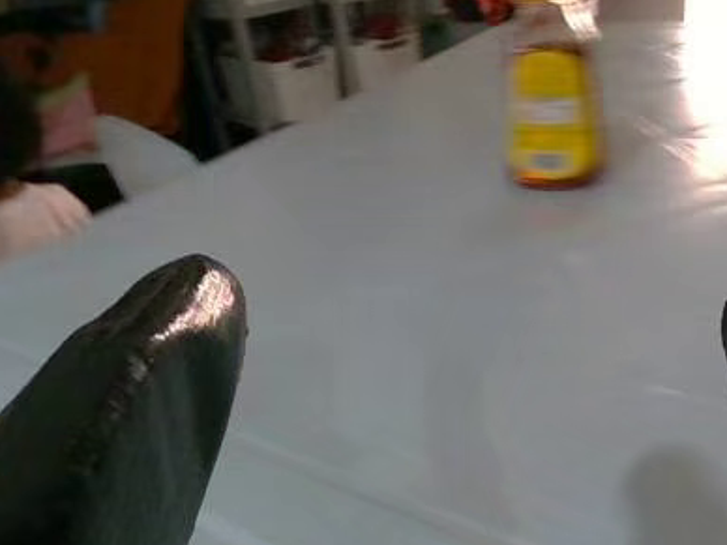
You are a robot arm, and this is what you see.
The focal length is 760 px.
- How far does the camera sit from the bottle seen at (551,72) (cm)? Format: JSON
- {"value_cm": 41.5}
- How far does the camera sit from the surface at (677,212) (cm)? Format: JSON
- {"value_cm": 38.9}
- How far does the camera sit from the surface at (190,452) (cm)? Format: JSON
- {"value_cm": 8.7}
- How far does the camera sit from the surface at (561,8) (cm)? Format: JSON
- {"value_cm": 40.8}
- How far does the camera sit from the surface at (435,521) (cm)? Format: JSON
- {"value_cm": 22.6}
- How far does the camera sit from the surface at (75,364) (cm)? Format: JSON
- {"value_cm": 7.4}
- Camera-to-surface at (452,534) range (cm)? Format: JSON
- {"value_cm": 22.1}
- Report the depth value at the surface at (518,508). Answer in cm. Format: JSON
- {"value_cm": 22.4}
